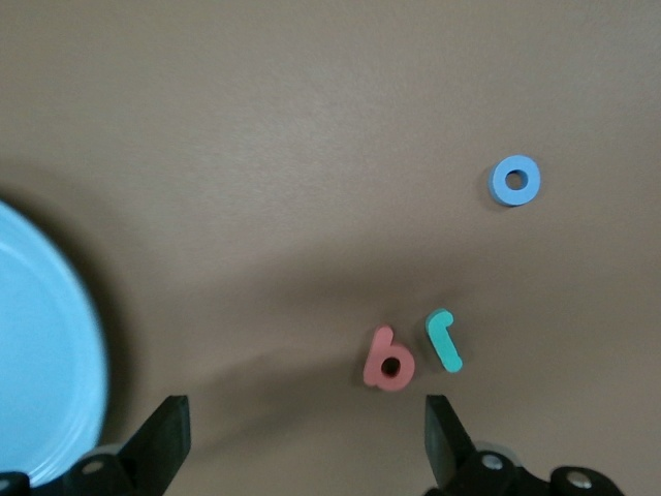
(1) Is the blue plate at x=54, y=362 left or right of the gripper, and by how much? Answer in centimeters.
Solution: 13.5 centimeters to the left
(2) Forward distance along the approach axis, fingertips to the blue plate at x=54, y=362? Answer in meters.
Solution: around 0.041 meters
